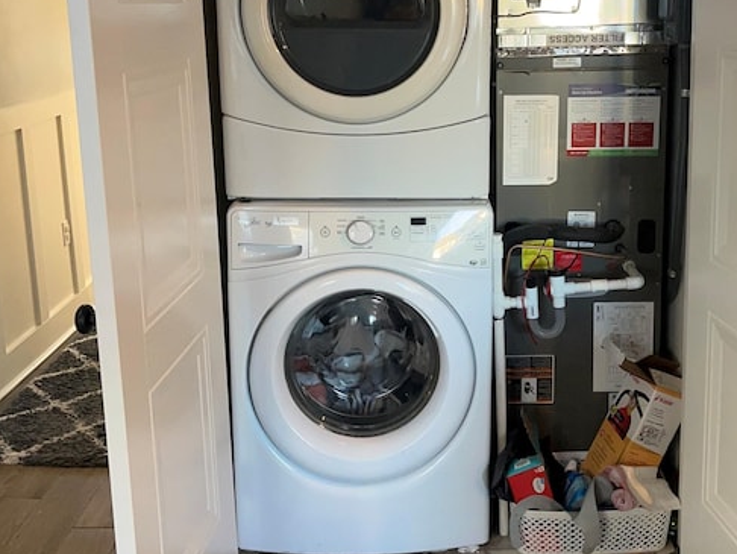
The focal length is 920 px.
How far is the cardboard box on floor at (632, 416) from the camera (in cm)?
228.3
